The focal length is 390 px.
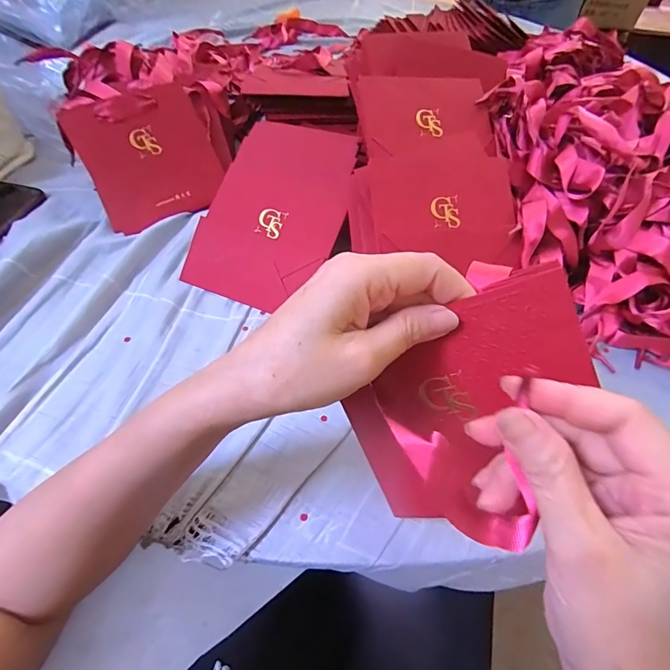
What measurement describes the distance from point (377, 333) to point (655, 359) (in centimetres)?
34.1

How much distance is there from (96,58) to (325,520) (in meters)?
0.630

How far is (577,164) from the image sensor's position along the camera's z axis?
37.2 cm

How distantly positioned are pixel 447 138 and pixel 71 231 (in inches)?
16.38

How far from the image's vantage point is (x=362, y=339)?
0.171m

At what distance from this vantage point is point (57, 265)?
15.77 inches

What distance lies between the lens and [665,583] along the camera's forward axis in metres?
0.128

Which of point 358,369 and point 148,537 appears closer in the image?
point 358,369

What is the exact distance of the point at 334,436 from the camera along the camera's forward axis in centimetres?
31.4

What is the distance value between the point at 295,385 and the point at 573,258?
0.341 metres

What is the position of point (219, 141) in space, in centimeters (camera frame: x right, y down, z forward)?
(-14.9, -24.9, 50.3)

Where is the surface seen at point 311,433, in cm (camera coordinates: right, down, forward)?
(-1.9, 7.9, 31.5)

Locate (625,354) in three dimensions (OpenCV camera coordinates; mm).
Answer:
(276, 19, 371)

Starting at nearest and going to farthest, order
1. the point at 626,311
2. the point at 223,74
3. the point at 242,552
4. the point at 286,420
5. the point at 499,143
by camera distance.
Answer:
1. the point at 242,552
2. the point at 286,420
3. the point at 626,311
4. the point at 499,143
5. the point at 223,74

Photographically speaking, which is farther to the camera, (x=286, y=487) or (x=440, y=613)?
(x=440, y=613)

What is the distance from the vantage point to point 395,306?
0.627 ft

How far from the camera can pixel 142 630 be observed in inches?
34.70

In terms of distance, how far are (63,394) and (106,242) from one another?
0.626 ft

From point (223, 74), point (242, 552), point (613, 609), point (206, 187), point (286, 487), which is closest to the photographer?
point (613, 609)

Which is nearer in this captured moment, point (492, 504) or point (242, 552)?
point (492, 504)

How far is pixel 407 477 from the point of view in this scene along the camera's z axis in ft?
0.903

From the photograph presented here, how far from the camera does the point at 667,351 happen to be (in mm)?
364

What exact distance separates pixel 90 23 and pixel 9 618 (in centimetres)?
100.5
